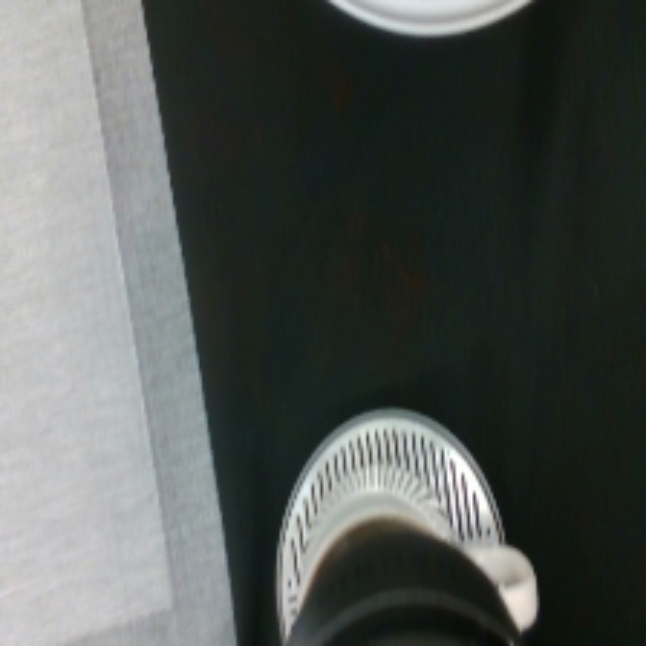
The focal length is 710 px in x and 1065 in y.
Input: Can you see whether pixel column 494, row 566 or pixel column 128, row 558 is farther from the camera?
Output: Pixel column 128, row 558.
Input: what's the real distance pixel column 128, row 558 to pixel column 87, row 578
In metres, please.
Output: Approx. 0.030 m.
Input: Distance of pixel column 509, row 327 from camera < 0.7 m?
Output: Yes.
